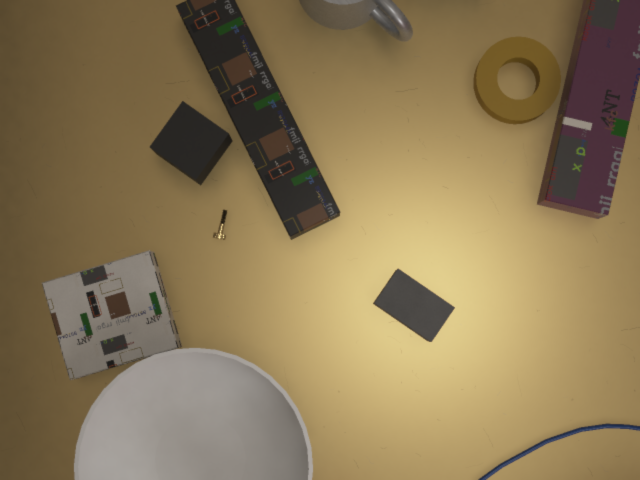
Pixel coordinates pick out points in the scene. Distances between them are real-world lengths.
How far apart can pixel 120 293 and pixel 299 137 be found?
17.4cm

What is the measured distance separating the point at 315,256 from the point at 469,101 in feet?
0.546

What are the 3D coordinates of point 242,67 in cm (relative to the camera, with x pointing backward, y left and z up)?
(-97.8, 5.7, 12.6)

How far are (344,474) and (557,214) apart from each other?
253mm

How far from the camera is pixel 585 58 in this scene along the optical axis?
0.980 meters

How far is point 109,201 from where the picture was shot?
1.011m

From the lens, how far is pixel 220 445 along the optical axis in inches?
39.21

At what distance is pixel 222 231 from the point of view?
1.004 metres

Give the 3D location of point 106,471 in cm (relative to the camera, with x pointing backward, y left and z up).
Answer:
(-97.4, 15.6, -16.9)

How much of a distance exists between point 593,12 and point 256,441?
0.404m

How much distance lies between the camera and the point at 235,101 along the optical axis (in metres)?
0.976

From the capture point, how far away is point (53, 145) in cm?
101.4

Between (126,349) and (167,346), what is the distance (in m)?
0.030

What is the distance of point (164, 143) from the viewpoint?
0.972m

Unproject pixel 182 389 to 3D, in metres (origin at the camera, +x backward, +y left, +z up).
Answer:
(-0.990, 0.102, -0.111)

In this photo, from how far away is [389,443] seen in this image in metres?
1.000

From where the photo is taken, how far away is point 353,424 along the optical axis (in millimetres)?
1001

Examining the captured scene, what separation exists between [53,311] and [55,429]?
0.093 metres
